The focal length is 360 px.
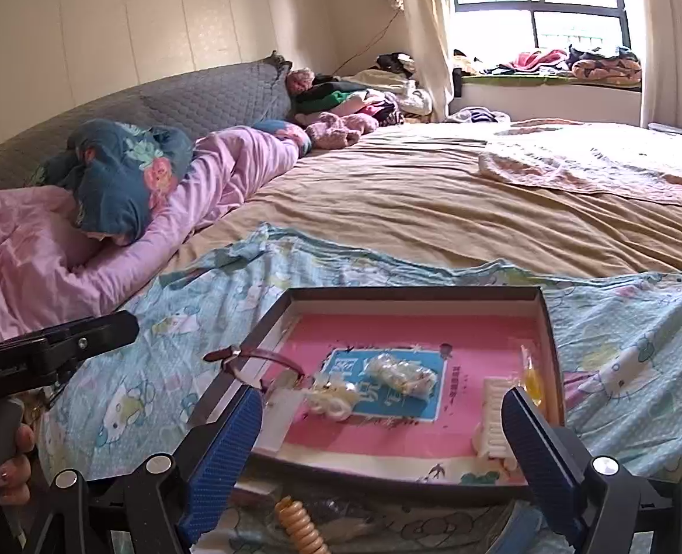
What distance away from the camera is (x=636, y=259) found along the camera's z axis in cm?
38.0

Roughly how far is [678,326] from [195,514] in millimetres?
423

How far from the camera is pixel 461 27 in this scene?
2562 millimetres

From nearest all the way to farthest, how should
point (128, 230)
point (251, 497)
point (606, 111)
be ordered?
point (251, 497), point (128, 230), point (606, 111)

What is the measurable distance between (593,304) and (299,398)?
0.33 meters

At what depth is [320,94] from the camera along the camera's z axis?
2.04m

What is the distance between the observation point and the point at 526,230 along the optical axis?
52.9 centimetres

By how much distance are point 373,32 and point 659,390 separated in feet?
10.10

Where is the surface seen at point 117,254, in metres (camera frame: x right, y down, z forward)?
(-0.468, -0.054, 0.642)

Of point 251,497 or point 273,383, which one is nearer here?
point 251,497

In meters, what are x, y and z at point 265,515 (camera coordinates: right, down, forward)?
(-0.057, 0.163, 0.206)

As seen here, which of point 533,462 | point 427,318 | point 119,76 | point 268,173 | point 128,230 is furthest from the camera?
point 119,76

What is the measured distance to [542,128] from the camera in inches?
47.92

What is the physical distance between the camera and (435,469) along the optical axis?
23.3 cm

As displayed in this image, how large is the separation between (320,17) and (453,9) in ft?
3.76

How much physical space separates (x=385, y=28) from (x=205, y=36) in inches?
56.77

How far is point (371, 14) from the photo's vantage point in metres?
2.37

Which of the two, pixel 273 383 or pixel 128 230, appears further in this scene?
pixel 128 230

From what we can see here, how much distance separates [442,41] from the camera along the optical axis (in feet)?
7.02

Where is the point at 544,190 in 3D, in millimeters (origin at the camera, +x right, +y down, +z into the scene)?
(414, -186, 639)

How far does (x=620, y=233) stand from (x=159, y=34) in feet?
7.24

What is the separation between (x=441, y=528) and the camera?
19.0 centimetres
